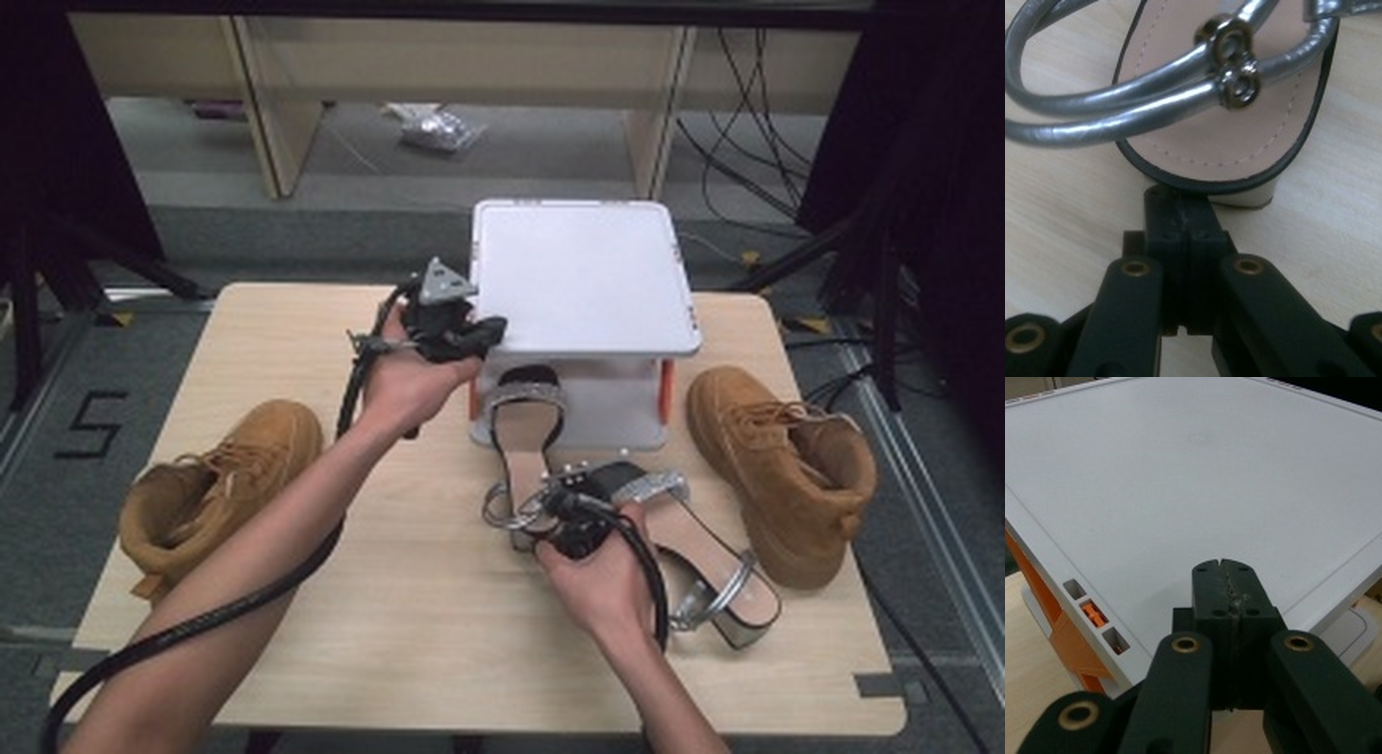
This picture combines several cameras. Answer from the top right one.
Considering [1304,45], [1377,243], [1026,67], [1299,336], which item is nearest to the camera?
[1299,336]

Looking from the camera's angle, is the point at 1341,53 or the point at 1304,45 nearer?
the point at 1304,45

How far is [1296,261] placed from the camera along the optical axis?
5.07 inches

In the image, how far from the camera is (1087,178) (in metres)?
0.14

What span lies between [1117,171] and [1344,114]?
8.9cm

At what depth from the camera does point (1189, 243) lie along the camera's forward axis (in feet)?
0.26

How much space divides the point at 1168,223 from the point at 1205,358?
0.216 ft

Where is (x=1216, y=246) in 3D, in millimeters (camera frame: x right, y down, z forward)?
(5, 13, 78)

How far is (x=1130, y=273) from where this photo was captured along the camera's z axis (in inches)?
2.70

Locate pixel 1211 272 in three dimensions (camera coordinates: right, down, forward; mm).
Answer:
(4, 18, 78)

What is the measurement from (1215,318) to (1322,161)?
0.263ft

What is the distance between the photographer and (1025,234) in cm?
13.8

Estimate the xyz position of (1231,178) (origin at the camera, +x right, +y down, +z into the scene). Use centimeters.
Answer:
(1.0, -0.3, 9.5)

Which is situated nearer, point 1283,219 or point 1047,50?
point 1283,219

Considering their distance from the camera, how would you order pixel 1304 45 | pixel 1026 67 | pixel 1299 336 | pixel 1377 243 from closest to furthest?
pixel 1299 336, pixel 1304 45, pixel 1377 243, pixel 1026 67

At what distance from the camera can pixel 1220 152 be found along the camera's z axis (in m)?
0.09

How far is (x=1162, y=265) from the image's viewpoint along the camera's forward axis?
0.08m

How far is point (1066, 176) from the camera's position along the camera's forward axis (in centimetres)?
14.2

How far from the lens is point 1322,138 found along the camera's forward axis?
13.6 cm

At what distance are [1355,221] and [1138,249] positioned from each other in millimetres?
83

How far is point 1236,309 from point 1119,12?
143 millimetres

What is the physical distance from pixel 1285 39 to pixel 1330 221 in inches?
2.77
